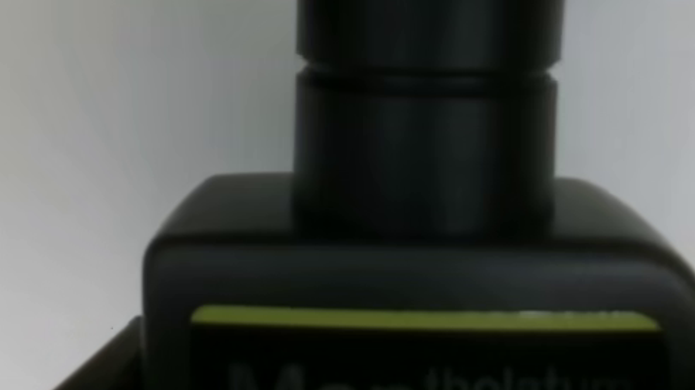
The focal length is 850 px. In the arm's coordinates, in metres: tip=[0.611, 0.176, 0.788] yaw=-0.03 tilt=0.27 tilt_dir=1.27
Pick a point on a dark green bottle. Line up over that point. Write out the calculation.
Dark green bottle: pixel (417, 298)
Going straight down, the gripper lands at: (415, 341)
Offset right in the image ≈ -0.003 m
Offset up in the image ≈ 0.017 m
Image right, in the arm's axes = (cos(yaw), sin(yaw)) = (cos(-0.03), sin(-0.03)) = (1.000, -0.030)
Image up, in the arm's axes = (-sin(yaw), cos(yaw)) = (0.030, 1.000)
Move = offset right * image right + offset up * image up = -0.003 * (1.000, -0.030) + 0.017 * (0.030, 1.000) = (-0.002, 0.017) m
Goal = tip + move = (0.611, 0.176) + (-0.002, 0.017) = (0.609, 0.193) m
Length of the move = sqrt((-0.002)^2 + 0.017^2) = 0.017 m
Lined up before moving (within 0.02 m)? 0.017 < 0.02, so yes
